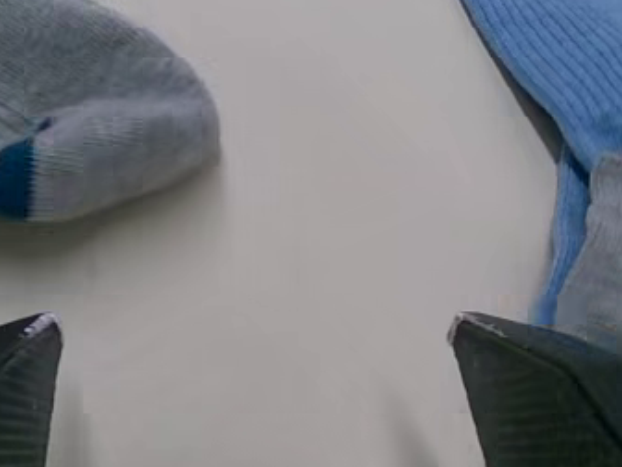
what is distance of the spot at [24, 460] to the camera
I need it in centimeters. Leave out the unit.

8.7

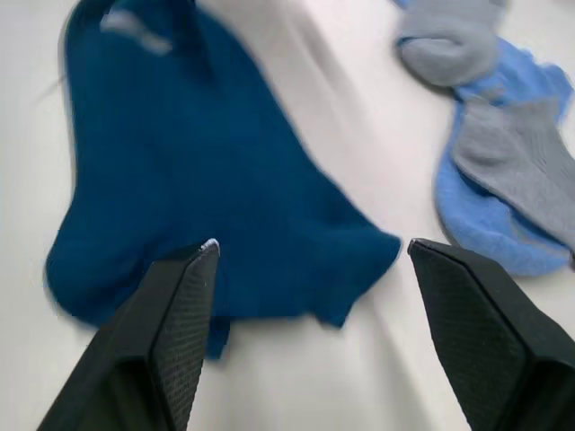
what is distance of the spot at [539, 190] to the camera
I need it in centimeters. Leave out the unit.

20.3

